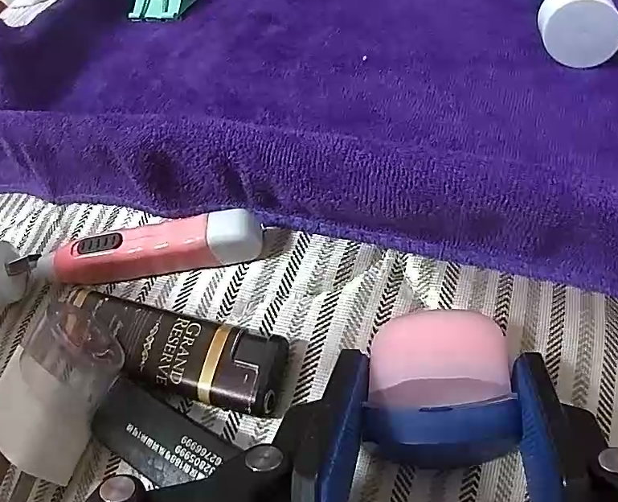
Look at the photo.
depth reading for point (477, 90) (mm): 177
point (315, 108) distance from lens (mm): 188
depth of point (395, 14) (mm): 221
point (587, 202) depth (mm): 103
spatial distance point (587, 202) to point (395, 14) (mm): 160
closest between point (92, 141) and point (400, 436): point (400, 436)
